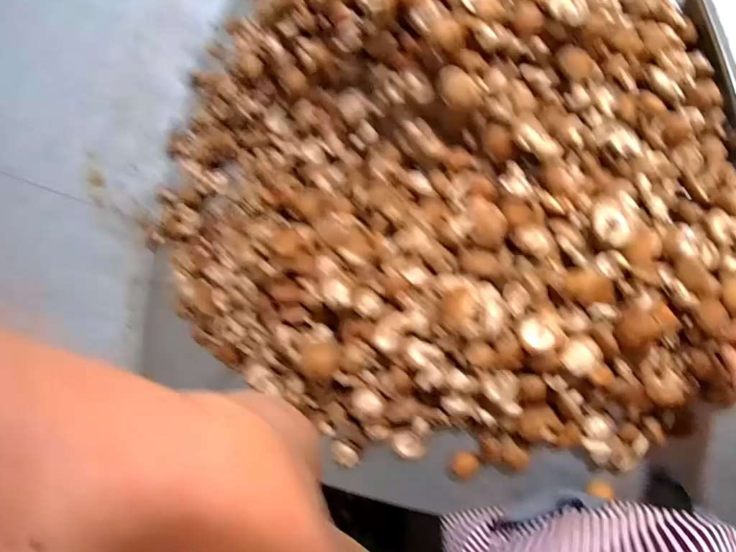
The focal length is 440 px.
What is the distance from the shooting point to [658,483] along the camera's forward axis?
49.0 cm

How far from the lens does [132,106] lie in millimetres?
919

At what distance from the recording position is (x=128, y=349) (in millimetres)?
1000

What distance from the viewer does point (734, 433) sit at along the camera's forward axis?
452 mm

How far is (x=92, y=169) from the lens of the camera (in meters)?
0.855

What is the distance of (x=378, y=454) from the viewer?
705 mm

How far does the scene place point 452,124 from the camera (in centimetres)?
61.9

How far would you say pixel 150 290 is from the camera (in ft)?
3.347
